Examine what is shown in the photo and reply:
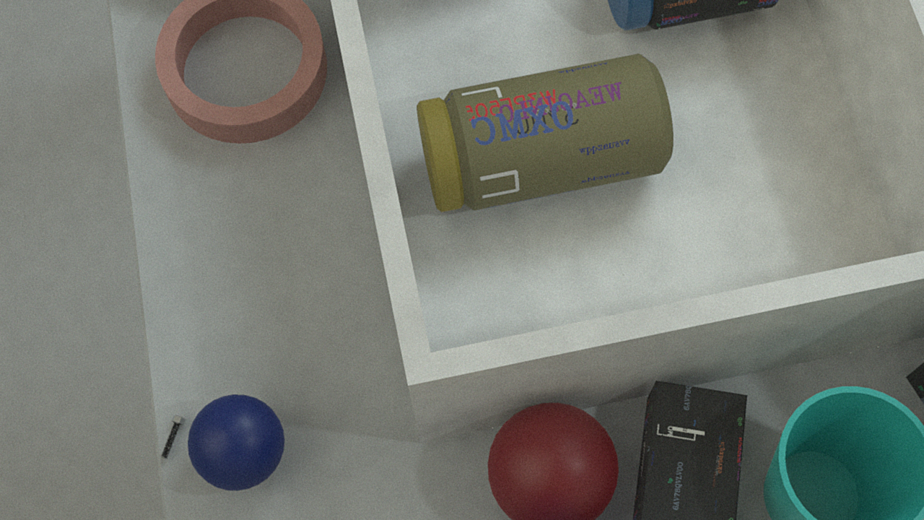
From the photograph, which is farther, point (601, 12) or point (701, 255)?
point (601, 12)

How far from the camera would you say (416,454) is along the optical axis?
664 millimetres

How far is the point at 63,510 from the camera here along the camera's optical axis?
50.32 inches

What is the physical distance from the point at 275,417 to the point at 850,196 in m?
0.351

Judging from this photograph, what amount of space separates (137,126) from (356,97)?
0.193m

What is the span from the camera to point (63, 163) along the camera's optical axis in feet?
4.662

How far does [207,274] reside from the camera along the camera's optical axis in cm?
70.3

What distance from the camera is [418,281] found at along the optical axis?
2.284ft

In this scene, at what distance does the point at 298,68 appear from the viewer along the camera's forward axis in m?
0.722

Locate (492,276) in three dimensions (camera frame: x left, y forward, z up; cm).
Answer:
(-1.7, 69.7, -0.9)

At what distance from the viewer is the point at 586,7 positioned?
759 mm

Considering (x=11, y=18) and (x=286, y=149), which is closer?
(x=286, y=149)

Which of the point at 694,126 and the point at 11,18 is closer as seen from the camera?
the point at 694,126

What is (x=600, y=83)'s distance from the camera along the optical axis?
0.663 metres

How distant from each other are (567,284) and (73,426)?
0.795 meters

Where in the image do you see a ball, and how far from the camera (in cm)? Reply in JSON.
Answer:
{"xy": [552, 464], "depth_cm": 59.4}

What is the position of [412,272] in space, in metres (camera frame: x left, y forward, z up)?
(0.023, 0.573, -0.006)

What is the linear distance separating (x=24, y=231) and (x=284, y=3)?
0.770 meters
